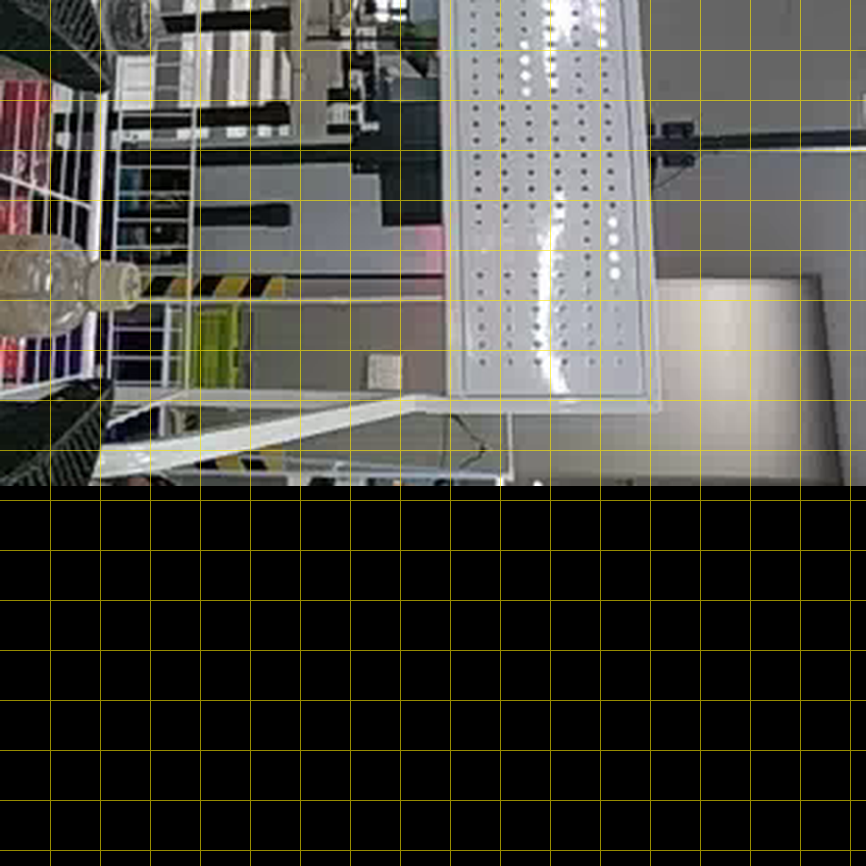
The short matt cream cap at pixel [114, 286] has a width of 31 mm.
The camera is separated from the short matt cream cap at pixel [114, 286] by 359 mm.
